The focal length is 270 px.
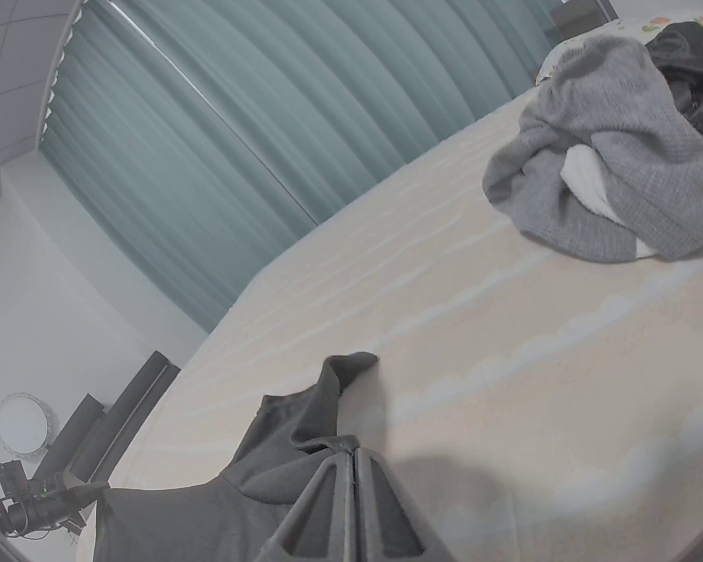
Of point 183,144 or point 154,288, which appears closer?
point 183,144

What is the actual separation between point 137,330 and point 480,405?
8.473 ft

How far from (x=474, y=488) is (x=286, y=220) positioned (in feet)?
5.233

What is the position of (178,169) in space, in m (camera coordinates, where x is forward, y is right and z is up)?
(1.489, -1.102, 0.750)

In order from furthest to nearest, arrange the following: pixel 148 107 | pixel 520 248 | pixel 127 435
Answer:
pixel 127 435, pixel 148 107, pixel 520 248

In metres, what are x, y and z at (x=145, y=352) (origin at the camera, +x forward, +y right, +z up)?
(1.873, -1.777, -0.567)

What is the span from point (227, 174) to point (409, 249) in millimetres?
1516

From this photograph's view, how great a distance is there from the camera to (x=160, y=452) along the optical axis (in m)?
0.382

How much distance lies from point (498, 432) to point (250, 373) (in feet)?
1.168

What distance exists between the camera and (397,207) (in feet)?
1.819

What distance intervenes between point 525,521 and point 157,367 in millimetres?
2552

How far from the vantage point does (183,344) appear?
2127mm

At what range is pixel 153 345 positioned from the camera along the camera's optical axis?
6.297ft

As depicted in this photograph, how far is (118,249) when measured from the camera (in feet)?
6.238

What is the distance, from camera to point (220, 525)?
139 mm

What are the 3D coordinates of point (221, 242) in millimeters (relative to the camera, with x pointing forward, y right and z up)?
(1752, -900, 282)

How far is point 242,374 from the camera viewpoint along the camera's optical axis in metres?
0.397

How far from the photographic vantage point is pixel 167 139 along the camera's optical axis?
4.524 feet

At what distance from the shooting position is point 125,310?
1.825 m

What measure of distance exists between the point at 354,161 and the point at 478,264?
1.234m

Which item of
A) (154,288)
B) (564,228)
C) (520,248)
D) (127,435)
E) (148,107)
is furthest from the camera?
(154,288)

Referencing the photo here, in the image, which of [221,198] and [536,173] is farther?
[221,198]
